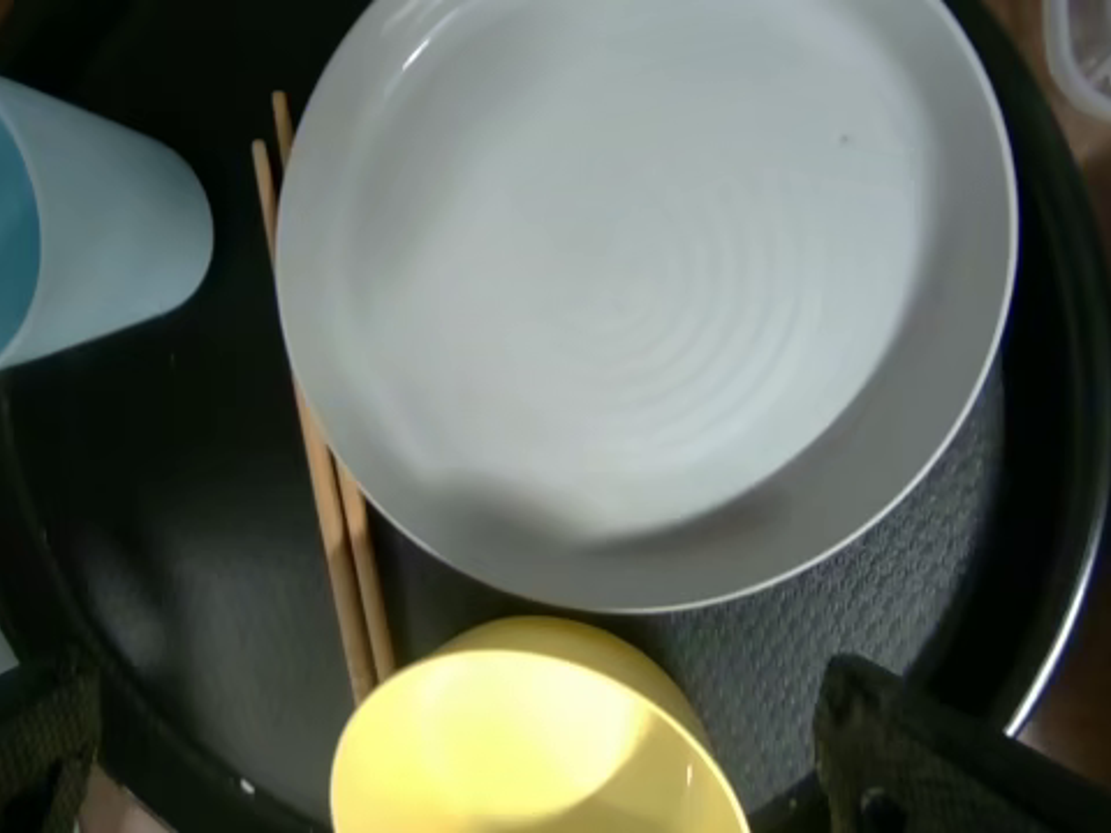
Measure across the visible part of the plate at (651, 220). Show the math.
Real size ≈ 18.7 cm
Edges: (281, 305), (1005, 305)
Apparent size = 1005 - 281 = 724 px
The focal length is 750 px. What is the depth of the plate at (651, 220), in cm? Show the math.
Depth = focal length × real size / apparent size = 750 × 18.7 / 724 = 19.4 cm
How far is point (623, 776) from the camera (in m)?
0.242
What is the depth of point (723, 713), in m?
0.230
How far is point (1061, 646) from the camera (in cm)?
18.4
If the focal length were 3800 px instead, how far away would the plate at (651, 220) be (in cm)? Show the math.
Depth = focal length × real size / apparent size = 3800 × 18.7 / 724 = 98.1 cm
